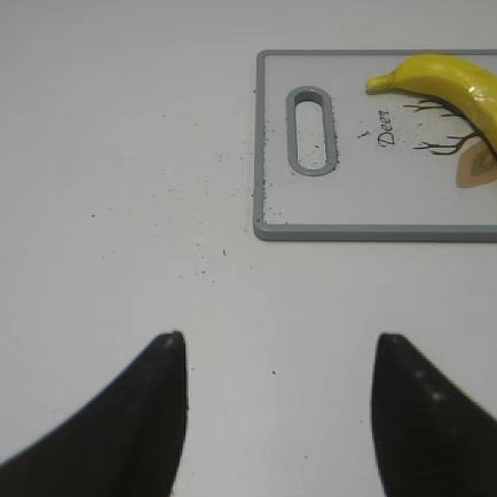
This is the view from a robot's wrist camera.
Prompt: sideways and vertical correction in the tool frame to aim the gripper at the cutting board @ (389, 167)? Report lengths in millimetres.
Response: 93 to the right / 42 down

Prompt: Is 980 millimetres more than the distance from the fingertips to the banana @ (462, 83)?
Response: Yes.

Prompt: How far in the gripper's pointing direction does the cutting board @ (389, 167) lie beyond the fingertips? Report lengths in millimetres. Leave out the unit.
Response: 341

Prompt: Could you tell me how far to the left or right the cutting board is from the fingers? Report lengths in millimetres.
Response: 93 to the right

